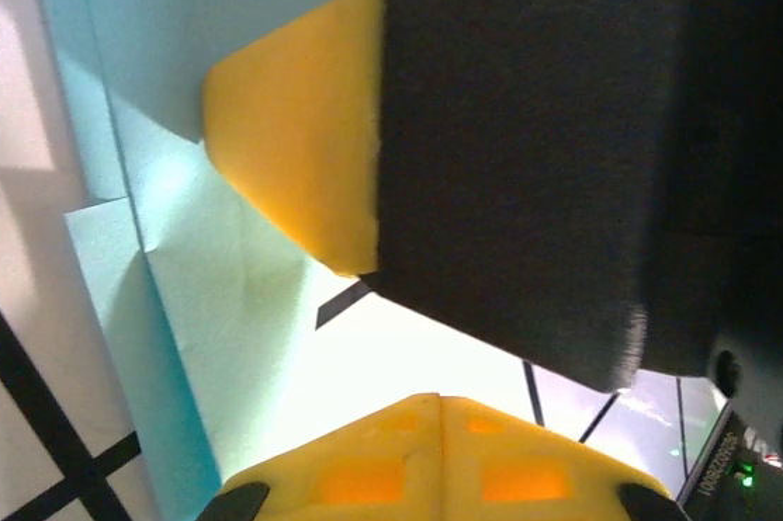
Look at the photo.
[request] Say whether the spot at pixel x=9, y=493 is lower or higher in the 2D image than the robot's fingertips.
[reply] Lower
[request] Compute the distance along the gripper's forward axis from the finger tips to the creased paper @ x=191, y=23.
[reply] 2.0 centimeters
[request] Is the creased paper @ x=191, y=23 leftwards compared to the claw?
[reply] Yes
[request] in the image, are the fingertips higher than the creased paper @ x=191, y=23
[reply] No
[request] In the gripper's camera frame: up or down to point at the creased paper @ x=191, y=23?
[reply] Up
